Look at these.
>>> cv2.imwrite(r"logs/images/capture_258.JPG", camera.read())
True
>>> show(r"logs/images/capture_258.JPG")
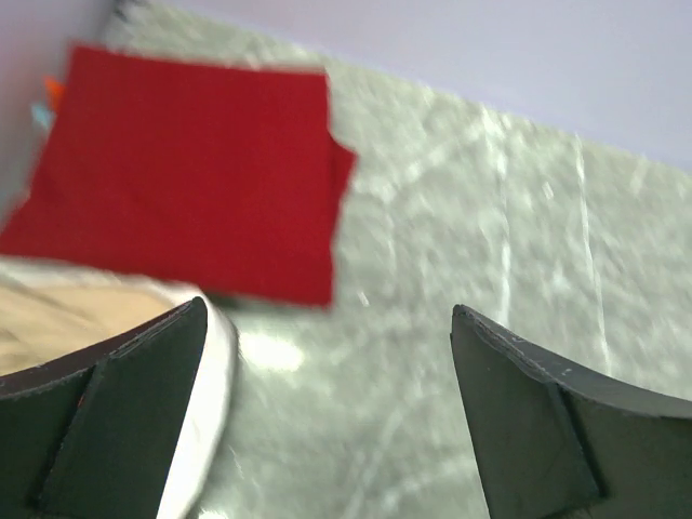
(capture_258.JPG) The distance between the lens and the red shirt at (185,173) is 0.364 m.
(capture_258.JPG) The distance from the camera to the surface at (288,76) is 0.417 m.
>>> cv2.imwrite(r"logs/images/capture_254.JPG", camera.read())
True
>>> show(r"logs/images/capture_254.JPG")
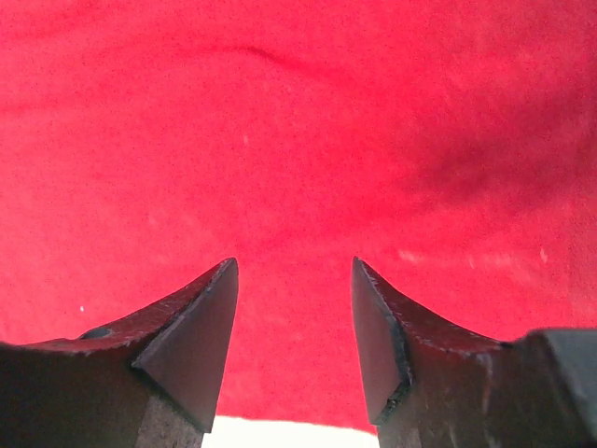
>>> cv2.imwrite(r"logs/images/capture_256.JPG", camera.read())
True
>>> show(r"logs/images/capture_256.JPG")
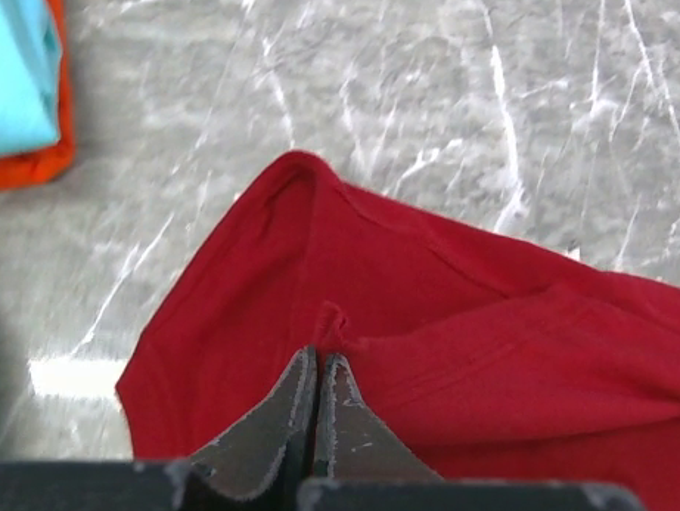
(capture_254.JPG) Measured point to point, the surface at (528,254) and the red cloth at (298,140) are 0.128 m apart.
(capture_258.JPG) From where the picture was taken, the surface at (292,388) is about 0.384 m away.
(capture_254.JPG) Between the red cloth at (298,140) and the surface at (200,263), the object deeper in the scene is the surface at (200,263).
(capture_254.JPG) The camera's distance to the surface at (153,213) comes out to 0.232 m.
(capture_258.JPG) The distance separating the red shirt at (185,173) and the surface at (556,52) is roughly 0.380 m.
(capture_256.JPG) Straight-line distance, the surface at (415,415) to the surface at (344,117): 0.159 m.
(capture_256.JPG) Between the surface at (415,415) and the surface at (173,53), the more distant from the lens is the surface at (173,53).
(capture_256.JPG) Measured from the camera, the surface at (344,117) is 0.311 m away.
